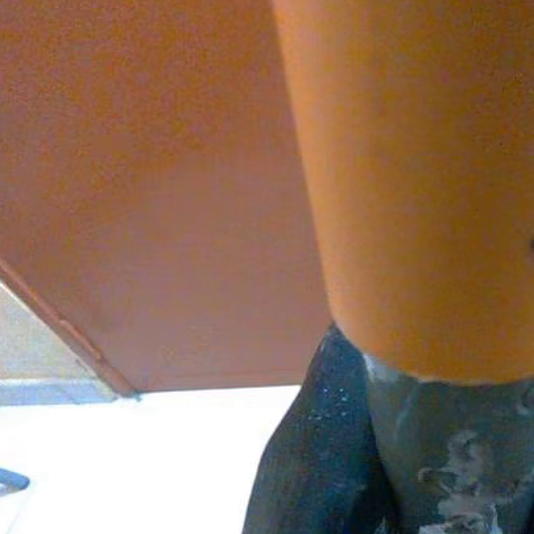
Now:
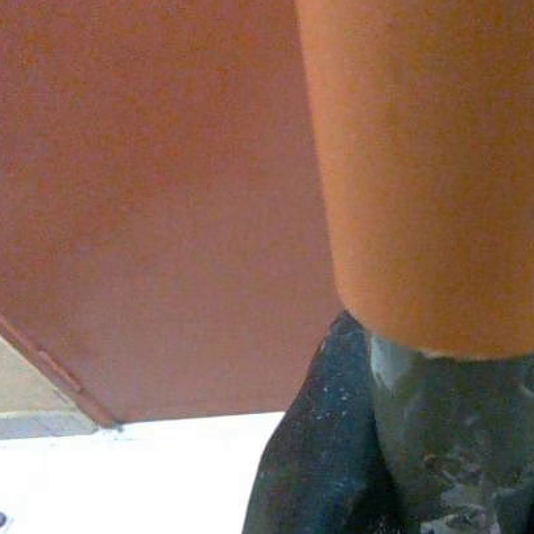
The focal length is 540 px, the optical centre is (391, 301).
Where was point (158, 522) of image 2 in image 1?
[176, 490]
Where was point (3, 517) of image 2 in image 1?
[26, 480]
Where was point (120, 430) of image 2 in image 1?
[139, 399]
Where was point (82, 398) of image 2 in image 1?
[102, 367]
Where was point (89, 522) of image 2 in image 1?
[108, 488]
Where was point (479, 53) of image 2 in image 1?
on the gripper
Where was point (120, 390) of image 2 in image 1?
[139, 361]
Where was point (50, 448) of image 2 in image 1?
[70, 416]
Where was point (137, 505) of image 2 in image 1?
[156, 473]
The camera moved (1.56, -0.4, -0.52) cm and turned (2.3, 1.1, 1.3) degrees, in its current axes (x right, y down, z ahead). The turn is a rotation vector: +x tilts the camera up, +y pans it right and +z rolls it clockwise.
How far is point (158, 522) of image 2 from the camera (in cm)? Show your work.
In image 1: (176, 490)
Lens distortion: small
Without the rotation = (176, 490) rotated by (-2.3, -1.1, -1.3) degrees = (165, 521)
Shift in x = 165 - 158 = 7 px, too small to triangulate
Depth by eye ≈ 86.7 cm
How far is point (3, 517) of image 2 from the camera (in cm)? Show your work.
In image 1: (26, 480)
Lens distortion: small
Without the rotation = (26, 480) rotated by (-2.3, -1.1, -1.3) degrees = (10, 516)
Shift in x = 10 - 3 = 7 px, too small to triangulate
Depth by eye ≈ 91.1 cm
